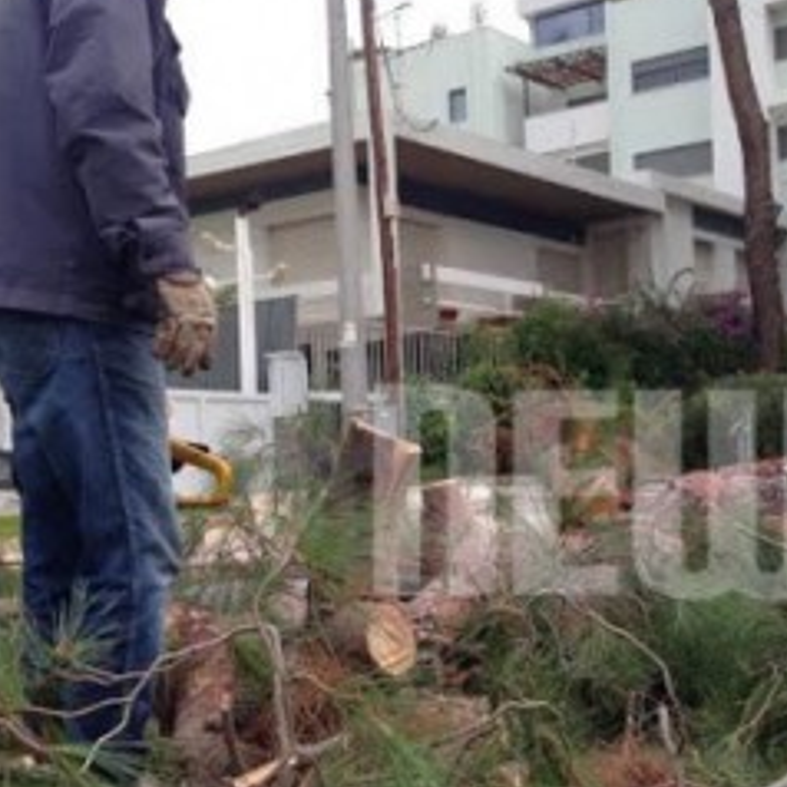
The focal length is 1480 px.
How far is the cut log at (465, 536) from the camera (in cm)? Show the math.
Edge pixels: (459, 477), (459, 597)
Real size: about 33.0 cm
Size in the image = 597 - 477 = 120 px
Depth = focal length * real size / size in the image = 1480 * 33.0 / 120 = 407.0 cm
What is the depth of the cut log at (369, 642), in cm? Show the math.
Edge pixels: (332, 638), (418, 638)
Real size: about 19.3 cm
Size in the image = 418 - 332 = 86 px
Depth = focal length * real size / size in the image = 1480 * 19.3 / 86 = 332.1 cm
